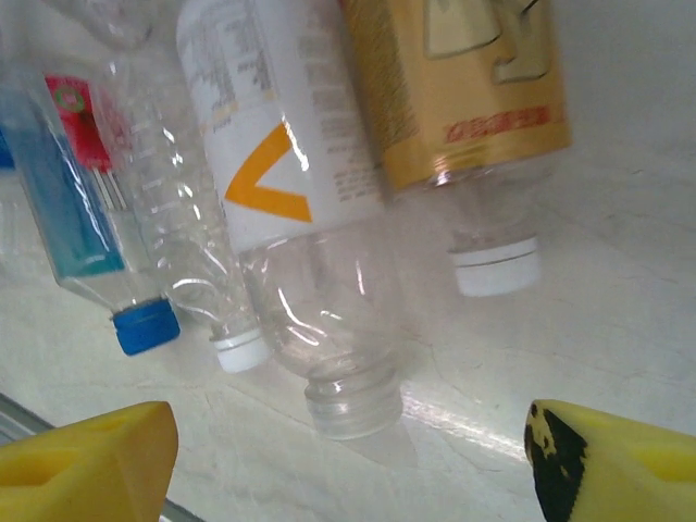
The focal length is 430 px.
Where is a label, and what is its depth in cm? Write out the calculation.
Location: (460, 75)
Edge pixels: (364, 96), (557, 49)
Size in pixels = sqrt((557 - 364)^2 + (96 - 49)^2) = 199 px
Real size ≈ 6.4 cm
Distance = focal length * real size / size in pixels = 430 * 6.4 / 199 = 13.8 cm
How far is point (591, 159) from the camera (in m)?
0.17
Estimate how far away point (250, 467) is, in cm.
24.7
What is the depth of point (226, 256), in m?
0.20
